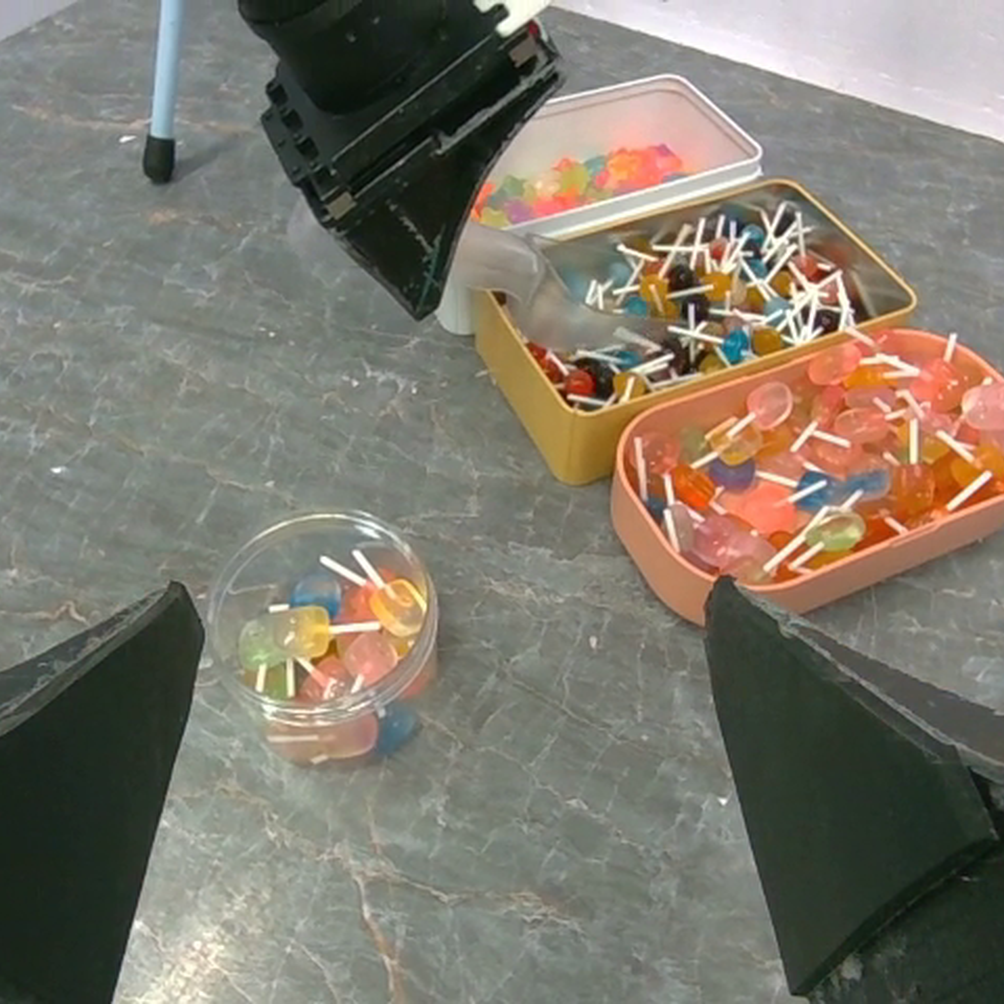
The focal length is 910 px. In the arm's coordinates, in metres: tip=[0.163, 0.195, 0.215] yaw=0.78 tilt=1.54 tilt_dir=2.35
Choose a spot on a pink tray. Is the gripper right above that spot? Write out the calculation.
Pink tray: pixel (680, 584)
Spot straight below the gripper: (467, 914)
Offset right in the image ≈ 0.086 m
Offset up in the image ≈ 0.114 m
Image right, in the arm's axes = (cos(yaw), sin(yaw)) = (cos(0.78), sin(0.78)) = (0.711, 0.703)
Image up, in the arm's axes = (-sin(yaw), cos(yaw)) = (-0.703, 0.711)
Move = offset right × image right + offset up × image up = 0.086 × (0.711, 0.703) + 0.114 × (-0.703, 0.711) = (-0.019, 0.142) m
Target = tip + move = (0.163, 0.195) + (-0.019, 0.142) = (0.144, 0.337) m
Distance to move = √((-0.019)² + 0.142²) = 0.143 m
Lined up (within 0.02 m)? 0.143 ≥ 0.02, so no
